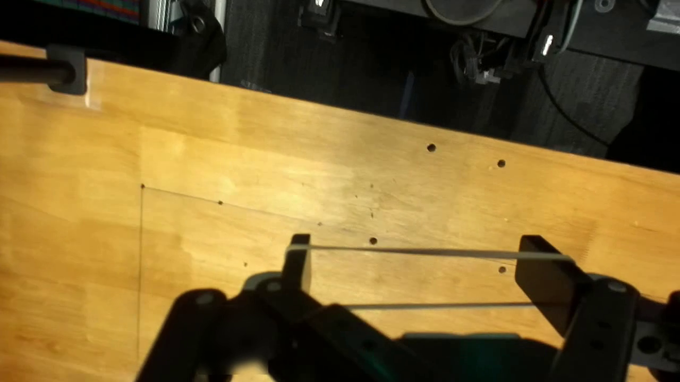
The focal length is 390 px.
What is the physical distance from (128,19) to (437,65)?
36.98 inches

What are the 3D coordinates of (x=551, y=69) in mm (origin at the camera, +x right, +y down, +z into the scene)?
(658, -390, 1224)

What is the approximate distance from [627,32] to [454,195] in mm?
244

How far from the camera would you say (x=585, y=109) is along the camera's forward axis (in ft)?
4.093

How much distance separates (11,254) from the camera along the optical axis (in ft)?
1.777

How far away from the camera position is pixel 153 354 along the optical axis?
0.087 meters

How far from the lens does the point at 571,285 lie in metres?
0.125

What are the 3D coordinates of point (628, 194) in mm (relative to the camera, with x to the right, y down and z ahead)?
(319, 1, 434)

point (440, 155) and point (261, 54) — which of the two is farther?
point (261, 54)

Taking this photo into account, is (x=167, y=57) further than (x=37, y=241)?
Yes

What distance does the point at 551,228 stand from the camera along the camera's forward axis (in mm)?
452

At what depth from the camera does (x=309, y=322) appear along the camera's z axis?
91 millimetres

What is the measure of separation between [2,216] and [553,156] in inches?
27.66

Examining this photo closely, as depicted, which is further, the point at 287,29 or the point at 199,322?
the point at 287,29

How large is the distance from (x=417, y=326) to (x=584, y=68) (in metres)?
1.119

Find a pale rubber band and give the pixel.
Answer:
(417, 251)

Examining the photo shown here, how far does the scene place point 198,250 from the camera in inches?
19.98

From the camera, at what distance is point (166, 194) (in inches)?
19.40
